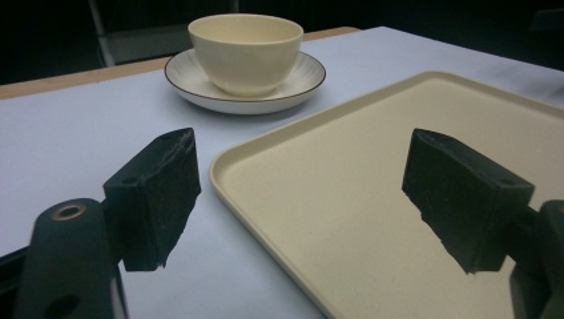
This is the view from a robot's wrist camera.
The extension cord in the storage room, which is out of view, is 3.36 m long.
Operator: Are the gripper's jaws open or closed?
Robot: The gripper's jaws are open.
Operator: Report the depth value at the bowl seen at column 245, row 44. (Unit: cm)
Robot: Approximately 25.8 centimetres
Operator: Of the spot at pixel column 142, row 217 and the tray seen at column 373, row 200, is the latter farther from the camera?
Robot: Yes
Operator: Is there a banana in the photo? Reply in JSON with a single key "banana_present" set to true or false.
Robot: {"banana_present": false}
Operator: Need depth of the spot at pixel column 492, row 156 from the camera. (Unit: cm)
Robot: Approximately 26.4 centimetres
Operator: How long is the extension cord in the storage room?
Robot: The extension cord in the storage room is 3.36 m long.
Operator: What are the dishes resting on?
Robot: A white-covered table
